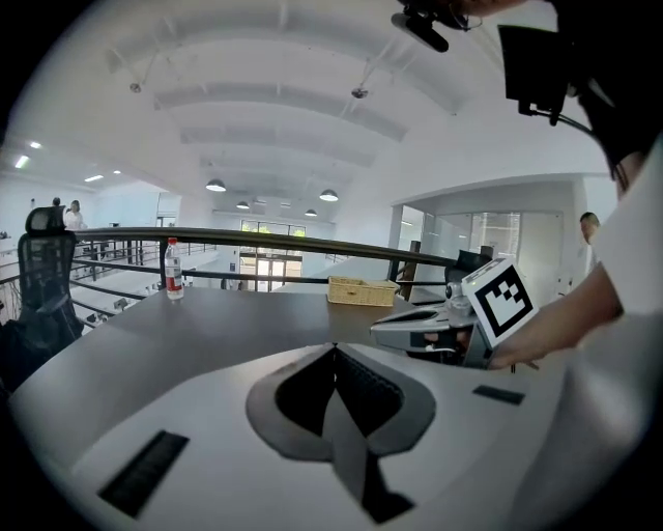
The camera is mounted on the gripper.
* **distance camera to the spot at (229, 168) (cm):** 417
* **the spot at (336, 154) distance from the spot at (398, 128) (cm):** 183
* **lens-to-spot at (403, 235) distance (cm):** 447
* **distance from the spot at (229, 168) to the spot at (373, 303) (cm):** 612
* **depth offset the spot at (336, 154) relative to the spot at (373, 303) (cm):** 316
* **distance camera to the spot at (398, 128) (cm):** 264
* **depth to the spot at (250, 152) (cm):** 368
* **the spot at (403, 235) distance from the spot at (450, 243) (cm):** 139
